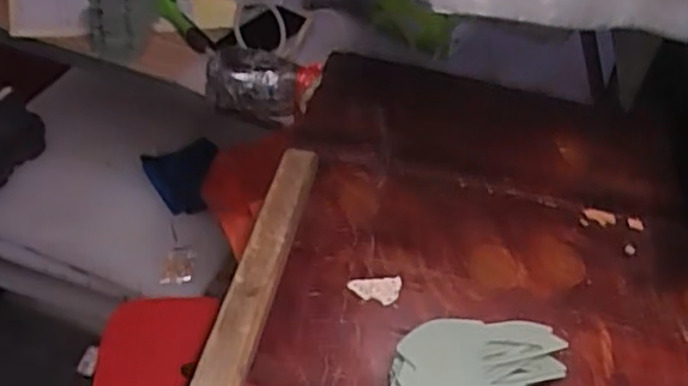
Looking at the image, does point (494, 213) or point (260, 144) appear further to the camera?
point (260, 144)

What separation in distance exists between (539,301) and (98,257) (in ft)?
3.165

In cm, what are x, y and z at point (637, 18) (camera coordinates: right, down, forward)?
(24.4, -14.5, 61.4)

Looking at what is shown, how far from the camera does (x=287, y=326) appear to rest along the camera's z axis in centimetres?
58.8

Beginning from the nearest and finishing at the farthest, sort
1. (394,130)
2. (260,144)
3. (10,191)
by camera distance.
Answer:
(394,130)
(260,144)
(10,191)

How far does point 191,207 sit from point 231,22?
0.441 m

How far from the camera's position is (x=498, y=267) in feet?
2.120

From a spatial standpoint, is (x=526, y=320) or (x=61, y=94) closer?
(x=526, y=320)

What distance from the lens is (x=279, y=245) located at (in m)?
0.609

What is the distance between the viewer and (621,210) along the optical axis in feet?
2.380

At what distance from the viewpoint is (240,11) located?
125.5 cm

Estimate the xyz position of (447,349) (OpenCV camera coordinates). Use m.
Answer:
(0.079, 0.119, 0.563)

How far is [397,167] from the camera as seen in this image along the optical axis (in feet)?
2.421

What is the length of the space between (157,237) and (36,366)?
373mm

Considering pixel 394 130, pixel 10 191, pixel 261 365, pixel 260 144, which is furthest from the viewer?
pixel 10 191

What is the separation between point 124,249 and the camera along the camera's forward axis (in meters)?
1.360

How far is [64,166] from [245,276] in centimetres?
103.9

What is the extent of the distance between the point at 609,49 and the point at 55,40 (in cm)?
83.1

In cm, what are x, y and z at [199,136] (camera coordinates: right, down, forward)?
(-28.7, -11.3, 146.3)

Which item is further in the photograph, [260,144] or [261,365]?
[260,144]

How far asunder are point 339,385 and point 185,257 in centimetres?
86.0

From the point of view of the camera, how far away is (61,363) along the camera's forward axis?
1.458 m

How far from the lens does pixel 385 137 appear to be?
2.530ft
